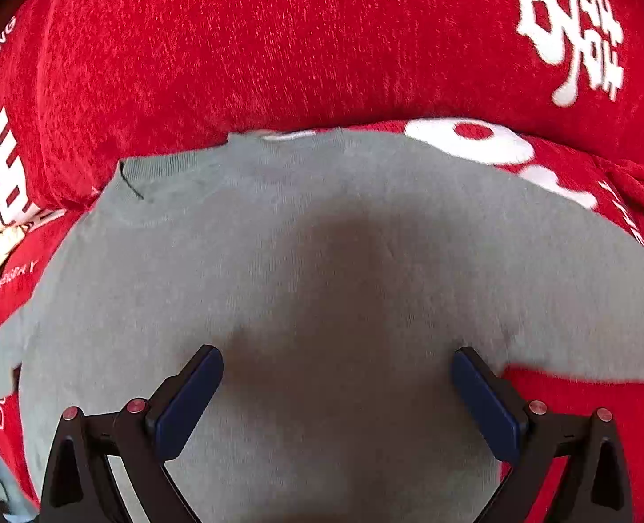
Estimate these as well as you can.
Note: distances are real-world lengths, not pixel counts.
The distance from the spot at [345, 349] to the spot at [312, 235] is 6.3 cm.
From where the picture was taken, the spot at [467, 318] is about 11.4 cm away.
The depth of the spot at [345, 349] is 11.8 cm.
